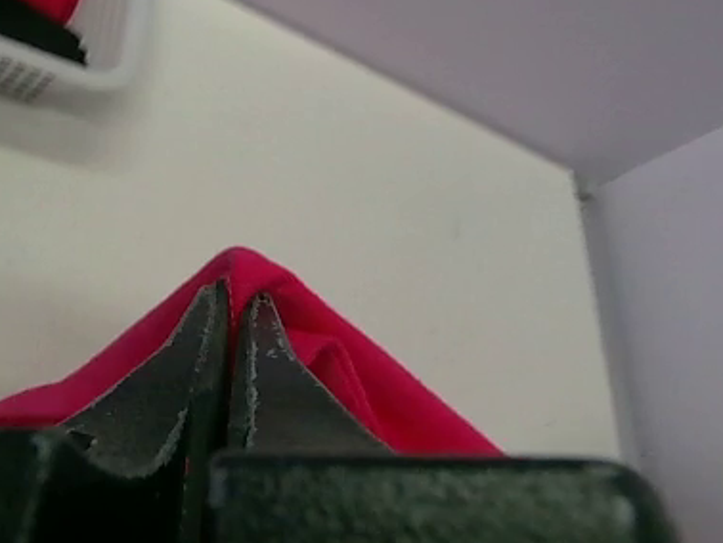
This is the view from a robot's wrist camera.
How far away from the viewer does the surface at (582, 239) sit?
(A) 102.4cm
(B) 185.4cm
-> A
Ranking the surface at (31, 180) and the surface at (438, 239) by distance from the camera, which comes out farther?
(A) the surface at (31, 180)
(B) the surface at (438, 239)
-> B
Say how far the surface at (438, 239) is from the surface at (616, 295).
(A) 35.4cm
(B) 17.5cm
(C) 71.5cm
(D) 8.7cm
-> A
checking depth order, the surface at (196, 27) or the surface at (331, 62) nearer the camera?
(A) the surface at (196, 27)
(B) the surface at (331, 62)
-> A
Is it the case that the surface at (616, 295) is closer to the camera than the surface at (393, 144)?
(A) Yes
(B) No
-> B
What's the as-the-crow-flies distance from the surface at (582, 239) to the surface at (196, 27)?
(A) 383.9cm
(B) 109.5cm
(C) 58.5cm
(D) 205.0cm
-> C
